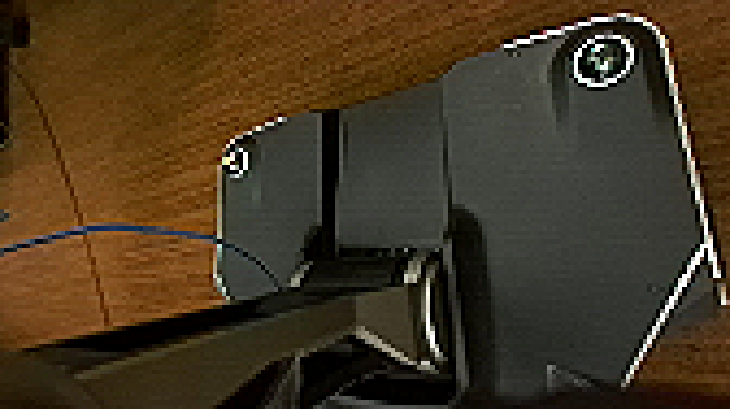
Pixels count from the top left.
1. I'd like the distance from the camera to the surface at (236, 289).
Maybe 662 mm.
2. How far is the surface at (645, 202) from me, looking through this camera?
Maybe 387 mm.
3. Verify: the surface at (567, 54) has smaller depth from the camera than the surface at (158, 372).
no
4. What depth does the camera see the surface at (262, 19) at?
I'd say 879 mm.
